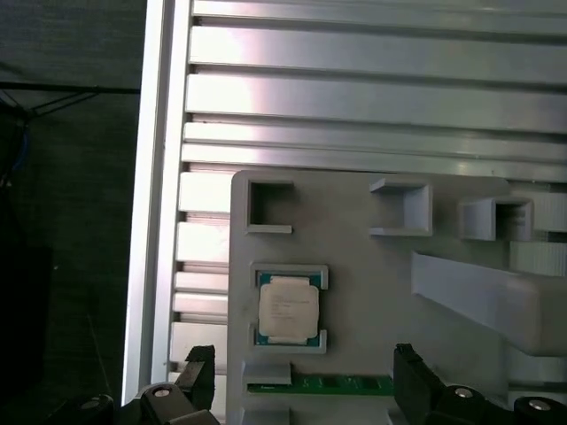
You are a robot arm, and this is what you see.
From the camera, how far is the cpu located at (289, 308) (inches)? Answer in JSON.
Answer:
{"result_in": 10.0}
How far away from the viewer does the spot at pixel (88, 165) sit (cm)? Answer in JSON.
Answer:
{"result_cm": 113.8}
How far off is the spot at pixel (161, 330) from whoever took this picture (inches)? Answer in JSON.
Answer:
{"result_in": 10.9}
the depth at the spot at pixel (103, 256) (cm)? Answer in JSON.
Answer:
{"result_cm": 112.3}
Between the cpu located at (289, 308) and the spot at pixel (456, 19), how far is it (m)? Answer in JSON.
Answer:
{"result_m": 0.266}
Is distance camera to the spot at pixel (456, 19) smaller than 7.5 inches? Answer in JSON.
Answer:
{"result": false}
